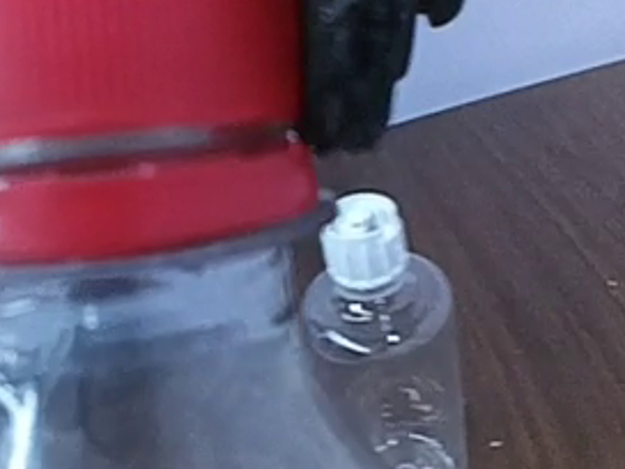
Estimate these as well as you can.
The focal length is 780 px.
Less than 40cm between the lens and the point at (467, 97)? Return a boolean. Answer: false
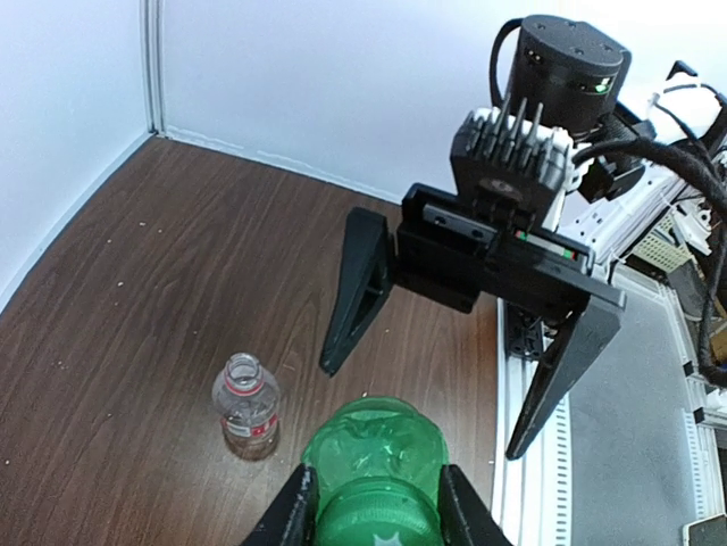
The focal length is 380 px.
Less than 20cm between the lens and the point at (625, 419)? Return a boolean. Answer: false
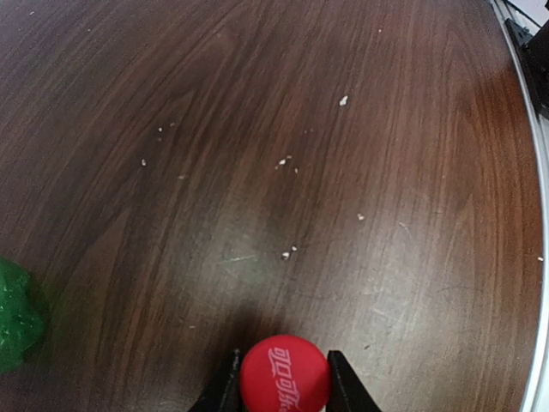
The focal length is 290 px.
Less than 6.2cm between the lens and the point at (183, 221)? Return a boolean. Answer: false
